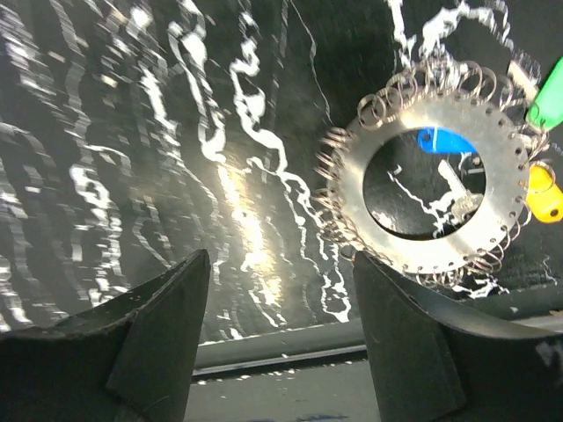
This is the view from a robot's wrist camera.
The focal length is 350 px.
- From this camera angle, which side of the green tag at (546,110) should you search to find the blue tag at (435,141): right or left?
- Left
- To make the yellow tag at (544,200) bump the blue tag at (435,141) by a sideways shove, should the shove go leftward or rightward, as the camera sees it?
- Leftward
- Would pushing the green tag at (546,110) toward the gripper mean moving it leftward in the camera's view?
- Yes
- Would tapping the yellow tag at (544,200) from the right move it closer to the middle of the image?
- Yes
